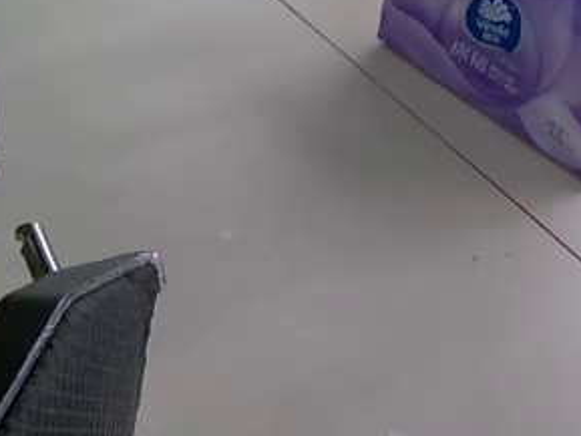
If you stretched a string from the purple tissue box at 579,33 straight to the point at 350,236, how long would it be?
1. 18.9cm 2. 33.3cm 3. 10.8cm 4. 6.1cm
Answer: 3
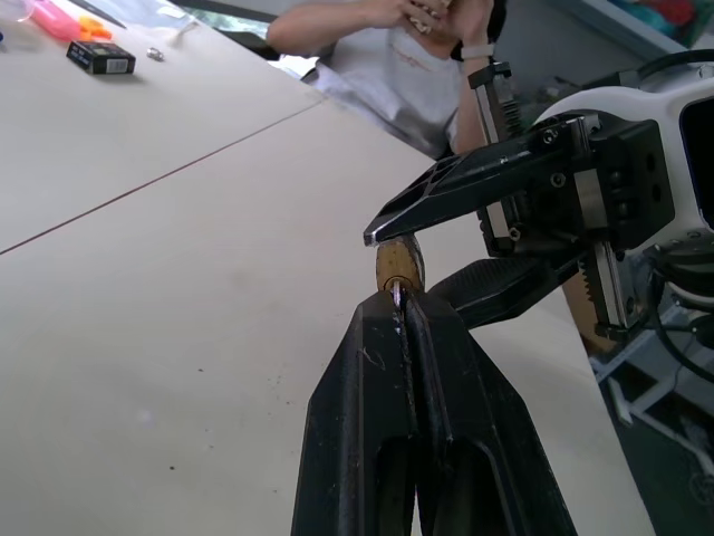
If you stretched a string from the point at 77,83 straight to the point at 609,153, how long would it be?
1. 9.8cm 2. 40.6cm 3. 82.8cm 4. 19.9cm
Answer: 2
